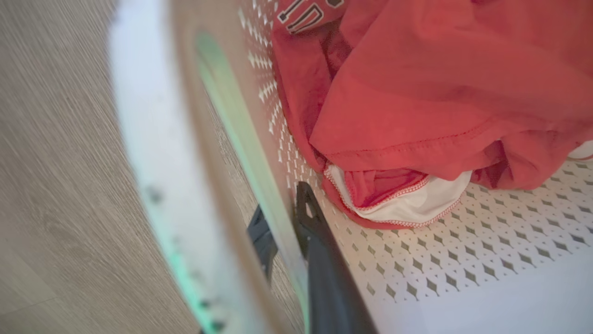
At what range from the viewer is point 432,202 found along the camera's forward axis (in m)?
0.16

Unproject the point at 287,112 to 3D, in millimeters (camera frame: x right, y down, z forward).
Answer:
(-5, -31, 153)

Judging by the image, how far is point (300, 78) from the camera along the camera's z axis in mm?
148

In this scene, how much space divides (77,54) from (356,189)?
0.25m

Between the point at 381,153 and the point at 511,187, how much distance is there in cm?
10.6

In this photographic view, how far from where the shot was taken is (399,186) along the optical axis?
0.509 ft

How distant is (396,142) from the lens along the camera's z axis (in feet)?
0.45

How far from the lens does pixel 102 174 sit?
0.704 feet

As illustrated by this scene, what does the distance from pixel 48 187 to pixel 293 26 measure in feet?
0.92

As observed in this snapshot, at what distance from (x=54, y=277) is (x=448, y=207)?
0.42m

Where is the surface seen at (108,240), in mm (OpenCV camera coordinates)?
(-203, 89, 239)

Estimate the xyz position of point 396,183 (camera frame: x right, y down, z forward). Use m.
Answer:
(0.071, 0.016, 0.157)

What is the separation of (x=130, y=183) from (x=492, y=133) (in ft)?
0.97

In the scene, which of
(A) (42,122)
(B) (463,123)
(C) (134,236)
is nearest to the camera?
(B) (463,123)

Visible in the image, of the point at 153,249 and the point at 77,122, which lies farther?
the point at 153,249

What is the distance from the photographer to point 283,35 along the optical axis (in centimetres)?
14.1

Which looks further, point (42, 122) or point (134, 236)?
point (134, 236)

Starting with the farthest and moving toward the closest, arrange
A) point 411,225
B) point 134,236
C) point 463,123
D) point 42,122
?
point 134,236 → point 42,122 → point 411,225 → point 463,123

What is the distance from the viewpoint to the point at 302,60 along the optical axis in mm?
146

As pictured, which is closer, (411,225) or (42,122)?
(411,225)

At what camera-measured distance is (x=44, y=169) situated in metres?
0.21

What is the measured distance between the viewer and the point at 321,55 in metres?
0.15

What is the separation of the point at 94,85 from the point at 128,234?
0.15 metres
